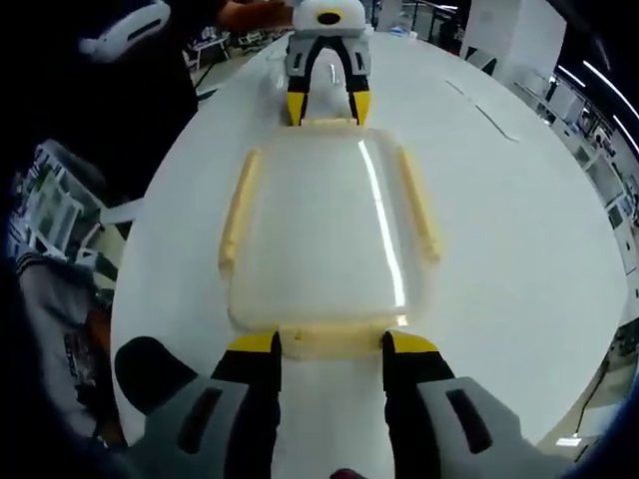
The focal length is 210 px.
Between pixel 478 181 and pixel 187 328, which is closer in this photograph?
pixel 187 328

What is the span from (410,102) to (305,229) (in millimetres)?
285

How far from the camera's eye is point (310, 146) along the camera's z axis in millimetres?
197

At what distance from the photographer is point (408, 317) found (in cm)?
12.4

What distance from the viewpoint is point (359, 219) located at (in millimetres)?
157

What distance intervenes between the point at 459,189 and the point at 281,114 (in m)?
0.236

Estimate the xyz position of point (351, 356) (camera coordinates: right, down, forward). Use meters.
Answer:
(0.012, 0.071, 0.117)

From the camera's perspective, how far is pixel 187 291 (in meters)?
0.130

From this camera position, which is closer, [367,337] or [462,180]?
[367,337]

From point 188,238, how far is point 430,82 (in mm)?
545

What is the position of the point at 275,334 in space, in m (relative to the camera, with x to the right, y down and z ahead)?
(-0.030, 0.049, 0.101)

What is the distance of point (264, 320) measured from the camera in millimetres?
124

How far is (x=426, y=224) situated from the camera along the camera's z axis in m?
0.146

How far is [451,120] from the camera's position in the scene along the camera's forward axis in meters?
0.248

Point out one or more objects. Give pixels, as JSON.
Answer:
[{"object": "surrounding tabletop", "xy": [519, 229]}]

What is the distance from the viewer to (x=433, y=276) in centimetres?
13.6

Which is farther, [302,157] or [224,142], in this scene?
[224,142]

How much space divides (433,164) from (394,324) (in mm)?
166
